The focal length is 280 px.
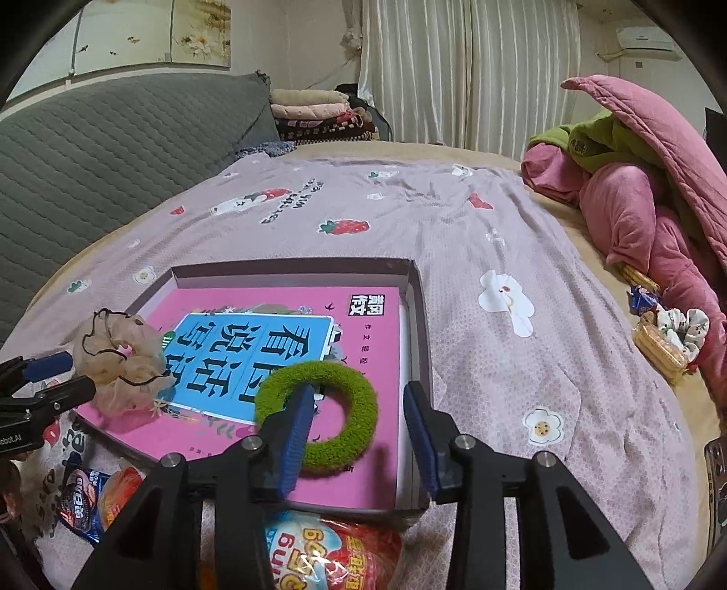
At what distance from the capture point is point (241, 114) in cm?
109.4

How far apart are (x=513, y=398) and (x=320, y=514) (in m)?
0.153

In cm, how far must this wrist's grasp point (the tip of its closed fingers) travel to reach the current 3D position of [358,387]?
3.0

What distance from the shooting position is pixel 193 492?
0.058 m

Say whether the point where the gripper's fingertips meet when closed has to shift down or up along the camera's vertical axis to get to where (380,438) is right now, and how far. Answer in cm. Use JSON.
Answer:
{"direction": "down", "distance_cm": 3.4}

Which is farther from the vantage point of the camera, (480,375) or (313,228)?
(313,228)

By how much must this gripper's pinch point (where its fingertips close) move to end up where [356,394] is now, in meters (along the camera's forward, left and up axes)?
(0.026, 0.004, -0.007)

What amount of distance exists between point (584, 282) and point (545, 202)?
0.432 metres

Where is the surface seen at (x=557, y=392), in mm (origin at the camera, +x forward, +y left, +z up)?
(174, -155, -59)

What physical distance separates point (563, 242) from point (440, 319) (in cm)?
31.7

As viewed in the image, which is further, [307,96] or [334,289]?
[307,96]

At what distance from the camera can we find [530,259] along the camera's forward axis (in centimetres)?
32.3

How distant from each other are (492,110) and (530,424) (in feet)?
9.133

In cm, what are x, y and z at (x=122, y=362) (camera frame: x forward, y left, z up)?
(15.6, 18.5, -3.5)

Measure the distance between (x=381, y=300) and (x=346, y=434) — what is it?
149 mm

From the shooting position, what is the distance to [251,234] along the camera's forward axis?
0.412 m

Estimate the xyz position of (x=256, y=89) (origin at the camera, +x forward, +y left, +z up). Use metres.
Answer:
(1.182, 0.637, 1.392)

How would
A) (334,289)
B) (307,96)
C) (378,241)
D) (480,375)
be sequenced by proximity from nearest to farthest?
(480,375)
(334,289)
(378,241)
(307,96)

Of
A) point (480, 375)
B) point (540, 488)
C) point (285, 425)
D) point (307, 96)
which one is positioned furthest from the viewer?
point (307, 96)

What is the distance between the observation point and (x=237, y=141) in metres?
1.113

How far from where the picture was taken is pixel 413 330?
0.215m

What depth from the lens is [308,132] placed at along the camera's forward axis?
1535 mm

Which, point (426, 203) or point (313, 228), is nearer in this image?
point (313, 228)

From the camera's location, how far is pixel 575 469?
122 mm

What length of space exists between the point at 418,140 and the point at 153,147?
2.316 meters

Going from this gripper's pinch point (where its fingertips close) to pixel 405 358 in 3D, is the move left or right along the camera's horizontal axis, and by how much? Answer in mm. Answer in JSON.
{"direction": "right", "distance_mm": 31}

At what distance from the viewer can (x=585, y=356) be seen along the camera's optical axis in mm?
192
